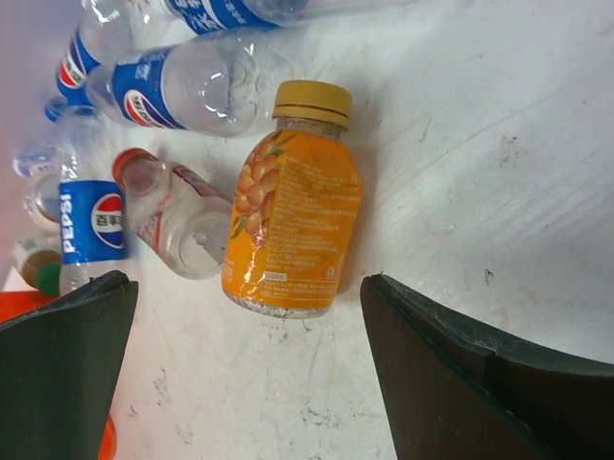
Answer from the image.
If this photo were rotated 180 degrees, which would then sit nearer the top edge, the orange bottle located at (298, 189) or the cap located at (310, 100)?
The orange bottle.

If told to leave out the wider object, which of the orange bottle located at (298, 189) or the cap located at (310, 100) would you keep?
The cap.

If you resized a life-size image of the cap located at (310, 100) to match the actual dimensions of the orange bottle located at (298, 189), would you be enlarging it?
Yes.

